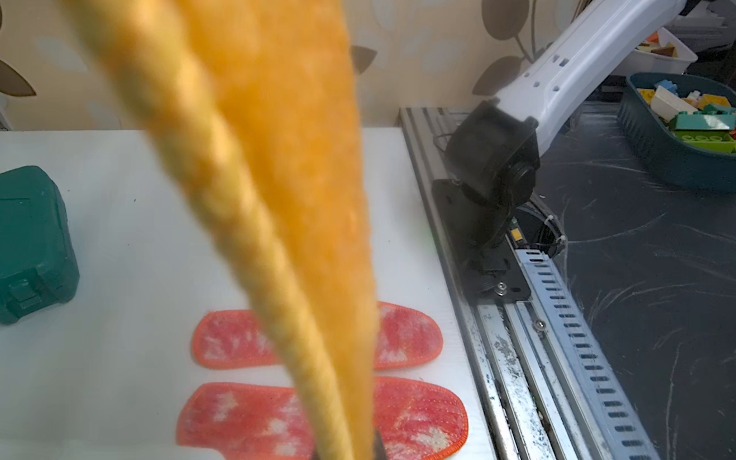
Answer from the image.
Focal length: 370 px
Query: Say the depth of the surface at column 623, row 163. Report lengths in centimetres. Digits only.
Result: 61.0
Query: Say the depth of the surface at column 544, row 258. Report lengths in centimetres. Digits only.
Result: 46.3
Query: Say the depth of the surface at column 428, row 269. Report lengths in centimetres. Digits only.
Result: 44.4
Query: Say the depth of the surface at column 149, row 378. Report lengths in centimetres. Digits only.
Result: 33.2
